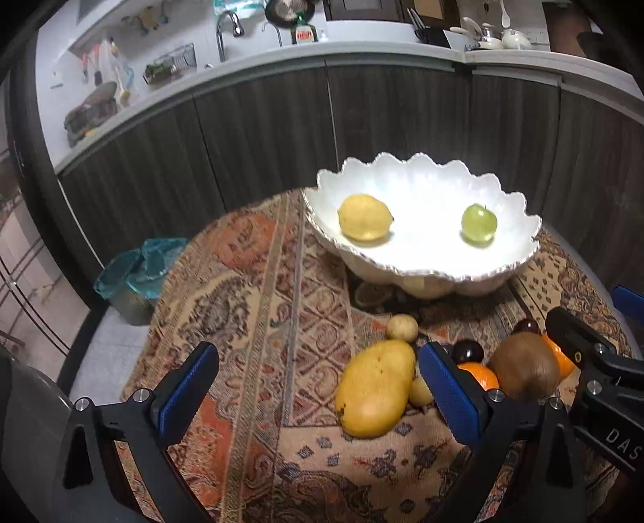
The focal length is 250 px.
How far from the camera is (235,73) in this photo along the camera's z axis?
0.505m

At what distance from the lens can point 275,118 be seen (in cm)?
61.6

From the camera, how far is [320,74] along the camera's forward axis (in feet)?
1.731

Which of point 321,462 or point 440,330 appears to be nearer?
point 321,462

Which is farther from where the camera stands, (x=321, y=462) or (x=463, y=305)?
(x=463, y=305)

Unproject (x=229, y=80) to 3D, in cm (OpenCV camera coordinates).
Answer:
(-25.7, -55.5, 51.9)

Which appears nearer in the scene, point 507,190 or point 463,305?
point 463,305

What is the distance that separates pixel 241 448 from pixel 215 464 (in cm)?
2.6

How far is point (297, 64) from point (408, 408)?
0.774 m

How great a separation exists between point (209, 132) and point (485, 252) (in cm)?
77.4

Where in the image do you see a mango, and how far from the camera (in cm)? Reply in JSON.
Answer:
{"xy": [376, 388], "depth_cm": 13.9}

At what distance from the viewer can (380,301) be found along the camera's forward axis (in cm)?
23.5

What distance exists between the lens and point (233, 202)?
79.6 cm

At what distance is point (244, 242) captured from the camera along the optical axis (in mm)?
339

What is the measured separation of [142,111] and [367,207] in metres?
0.831

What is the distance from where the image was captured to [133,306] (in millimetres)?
833

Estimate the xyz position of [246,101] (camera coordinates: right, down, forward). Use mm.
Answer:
(-211, -500, 572)

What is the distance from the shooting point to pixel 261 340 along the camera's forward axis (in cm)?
21.4
